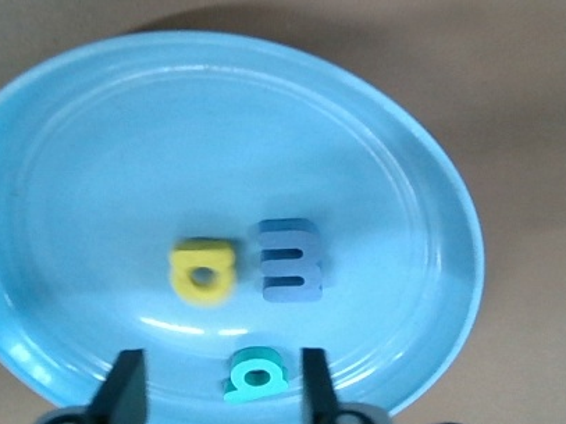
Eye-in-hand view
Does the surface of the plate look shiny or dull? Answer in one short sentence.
The plate looks smooth and shiny, with bright light reflections on it.
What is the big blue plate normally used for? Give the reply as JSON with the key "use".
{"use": "serving or holding food"}
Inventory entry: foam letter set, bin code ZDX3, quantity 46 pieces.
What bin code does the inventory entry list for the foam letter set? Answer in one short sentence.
The foam letter set is listed under bin code ZDX3.
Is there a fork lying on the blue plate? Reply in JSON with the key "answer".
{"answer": "no"}
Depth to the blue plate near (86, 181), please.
about 0.20 m
